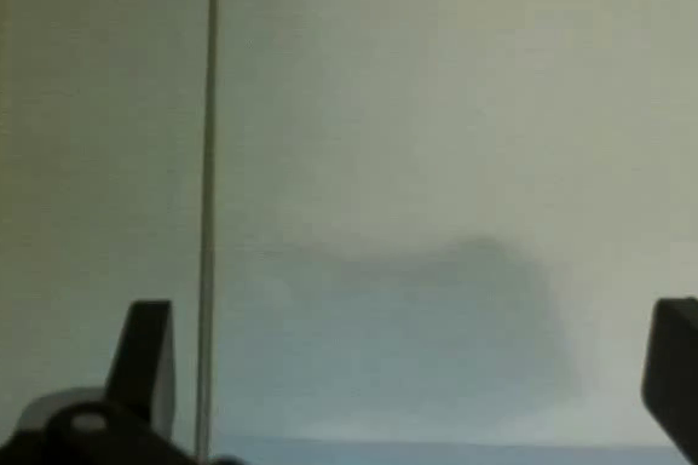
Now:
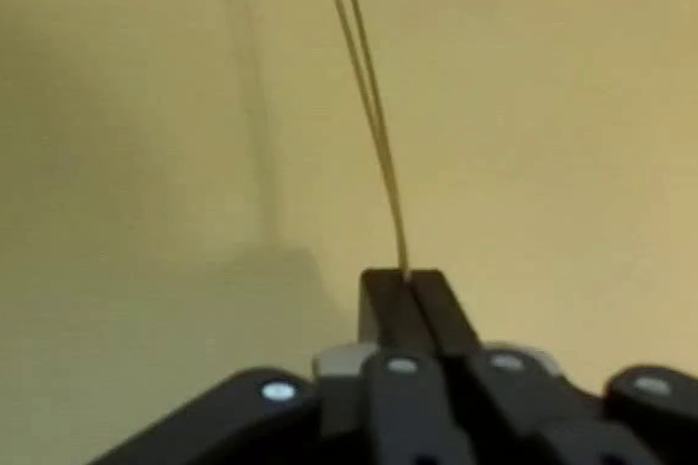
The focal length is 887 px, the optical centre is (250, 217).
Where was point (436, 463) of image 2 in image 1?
on the gripper
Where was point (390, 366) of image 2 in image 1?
on the gripper
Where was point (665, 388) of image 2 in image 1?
on the gripper
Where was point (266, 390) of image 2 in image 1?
on the gripper
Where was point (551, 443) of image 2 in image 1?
on the gripper
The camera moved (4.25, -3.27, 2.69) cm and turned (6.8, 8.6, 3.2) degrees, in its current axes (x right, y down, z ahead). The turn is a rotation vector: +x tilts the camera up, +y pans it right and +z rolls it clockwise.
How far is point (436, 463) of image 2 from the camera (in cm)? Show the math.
In image 1: it moves with the camera, so can't triangulate
Depth by eye ≈ 9.8 cm
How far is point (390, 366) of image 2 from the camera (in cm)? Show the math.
In image 1: it moves with the camera, so can't triangulate
Depth by eye ≈ 12.7 cm
